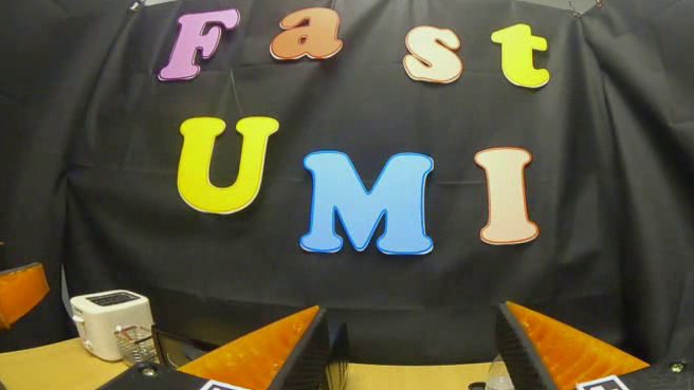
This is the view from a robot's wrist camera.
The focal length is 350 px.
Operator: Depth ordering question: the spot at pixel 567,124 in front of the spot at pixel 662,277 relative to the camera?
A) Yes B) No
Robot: B
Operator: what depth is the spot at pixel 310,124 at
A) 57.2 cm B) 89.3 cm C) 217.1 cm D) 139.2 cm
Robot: B
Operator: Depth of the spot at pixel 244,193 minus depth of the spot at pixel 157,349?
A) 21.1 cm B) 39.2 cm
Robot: B
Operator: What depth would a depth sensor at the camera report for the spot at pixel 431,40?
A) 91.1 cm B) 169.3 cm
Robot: A
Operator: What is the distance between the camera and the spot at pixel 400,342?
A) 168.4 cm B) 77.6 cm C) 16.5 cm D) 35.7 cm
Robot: B
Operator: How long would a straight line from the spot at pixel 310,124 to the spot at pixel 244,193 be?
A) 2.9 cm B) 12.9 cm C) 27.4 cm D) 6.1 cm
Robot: C
